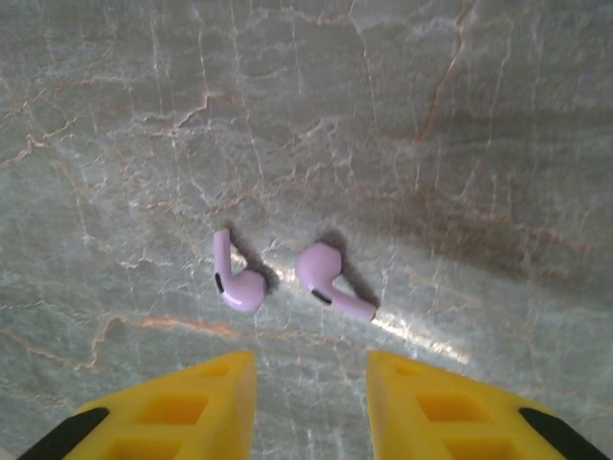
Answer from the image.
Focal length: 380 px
### Say the depth of pixel [149, 22]. Measure in cm. Tell me briefly.
Estimated at 13.7 centimeters.

### Verify: pixel [383, 310] has smaller depth from the camera than pixel [509, 229]. Return a boolean.
False

### If I'm looking through this camera, how far away is pixel [408, 167]? Measure in cm. Tell me briefly.
It's 11.6 centimeters away.

### Which is closer to where the photo was taken from, pixel [388, 203] or pixel [79, 269]? Tell me briefly.
Should be pixel [388, 203].

### How far does the camera sit from pixel [410, 238]? Measure in cm. Tell me briefly.
Estimated at 12.2 centimeters.

